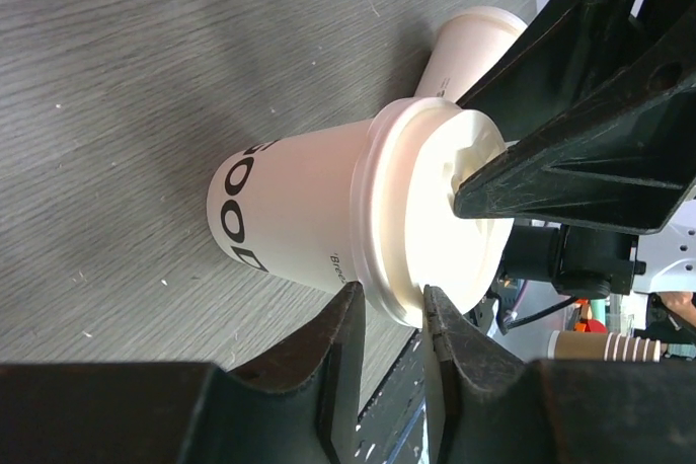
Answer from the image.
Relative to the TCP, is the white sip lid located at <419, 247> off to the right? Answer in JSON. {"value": true}
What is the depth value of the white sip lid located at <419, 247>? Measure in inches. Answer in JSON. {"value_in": 6}
